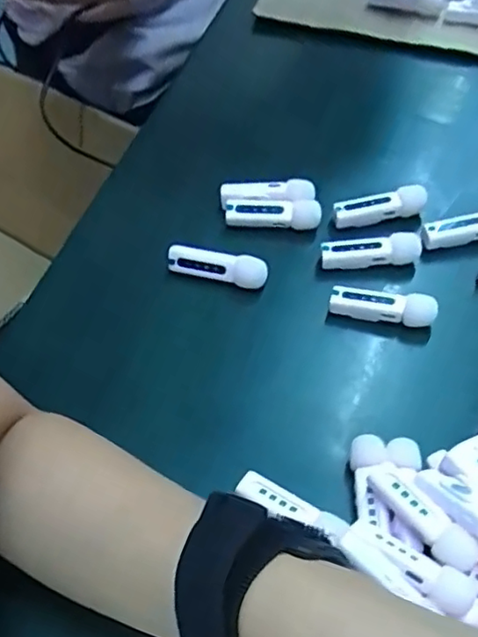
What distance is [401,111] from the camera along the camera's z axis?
54.2 cm

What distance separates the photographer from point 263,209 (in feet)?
1.44

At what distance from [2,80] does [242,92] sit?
284mm

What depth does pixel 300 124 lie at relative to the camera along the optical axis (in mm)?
584

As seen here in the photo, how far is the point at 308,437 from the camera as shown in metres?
0.35

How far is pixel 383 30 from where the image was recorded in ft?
1.92

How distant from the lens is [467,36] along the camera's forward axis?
0.58 metres

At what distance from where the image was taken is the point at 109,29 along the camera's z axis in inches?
28.88

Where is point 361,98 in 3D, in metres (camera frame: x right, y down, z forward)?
(0.104, -0.173, 0.564)

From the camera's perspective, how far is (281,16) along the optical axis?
600 millimetres

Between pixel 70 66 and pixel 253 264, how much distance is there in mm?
474

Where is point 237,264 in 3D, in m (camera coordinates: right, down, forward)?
(0.000, -0.028, 0.403)

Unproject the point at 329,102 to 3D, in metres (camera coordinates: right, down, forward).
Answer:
(0.078, -0.174, 0.577)

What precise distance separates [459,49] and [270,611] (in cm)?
53.8

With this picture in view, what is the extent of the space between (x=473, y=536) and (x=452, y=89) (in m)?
0.40

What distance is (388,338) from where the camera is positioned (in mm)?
392
